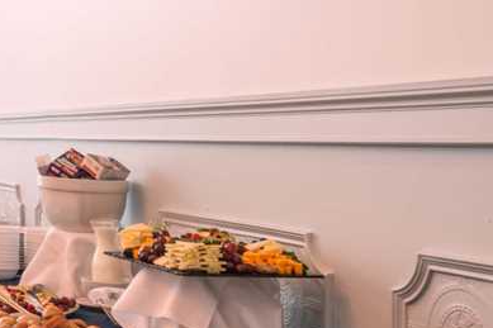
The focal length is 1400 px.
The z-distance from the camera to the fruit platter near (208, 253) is 272.4 cm.
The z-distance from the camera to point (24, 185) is 511.6 cm.
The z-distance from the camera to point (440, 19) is 261.1 cm.
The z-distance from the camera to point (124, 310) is 276.6 cm.
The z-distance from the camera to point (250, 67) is 321.5 cm.
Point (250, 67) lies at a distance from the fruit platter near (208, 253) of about 66.0 cm.
